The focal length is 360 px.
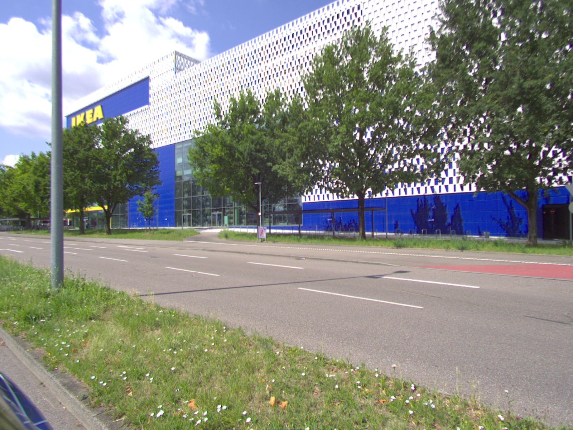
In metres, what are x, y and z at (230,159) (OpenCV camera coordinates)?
(-4.70, -4.49, 30.09)

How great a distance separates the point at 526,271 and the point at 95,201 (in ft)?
157

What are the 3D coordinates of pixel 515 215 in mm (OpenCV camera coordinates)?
(21022, 91, 32277)

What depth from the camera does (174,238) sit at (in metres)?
35.6

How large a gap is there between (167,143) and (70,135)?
697 inches

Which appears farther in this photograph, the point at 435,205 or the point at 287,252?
the point at 435,205

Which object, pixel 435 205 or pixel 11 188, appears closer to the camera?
pixel 435 205

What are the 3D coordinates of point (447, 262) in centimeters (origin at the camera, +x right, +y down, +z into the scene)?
(666, 192, 1465)

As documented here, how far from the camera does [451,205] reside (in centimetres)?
3579

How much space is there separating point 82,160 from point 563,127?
4469 cm

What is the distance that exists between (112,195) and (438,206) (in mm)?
38436

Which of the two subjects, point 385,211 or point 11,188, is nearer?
point 385,211

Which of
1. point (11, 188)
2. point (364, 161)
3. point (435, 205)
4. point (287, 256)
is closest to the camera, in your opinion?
point (287, 256)

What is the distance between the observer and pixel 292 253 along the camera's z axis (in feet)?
63.3

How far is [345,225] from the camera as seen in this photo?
4334 centimetres

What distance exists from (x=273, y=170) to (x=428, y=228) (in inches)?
721

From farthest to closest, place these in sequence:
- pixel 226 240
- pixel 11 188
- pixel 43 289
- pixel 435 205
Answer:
pixel 11 188 > pixel 435 205 > pixel 226 240 > pixel 43 289

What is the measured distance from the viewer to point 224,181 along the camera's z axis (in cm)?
3356

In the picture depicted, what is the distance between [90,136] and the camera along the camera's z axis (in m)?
45.6

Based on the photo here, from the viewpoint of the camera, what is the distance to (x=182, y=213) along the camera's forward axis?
5202 centimetres

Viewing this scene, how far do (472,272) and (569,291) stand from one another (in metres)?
3.82

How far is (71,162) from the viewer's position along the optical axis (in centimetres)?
4397

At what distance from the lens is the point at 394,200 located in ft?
130
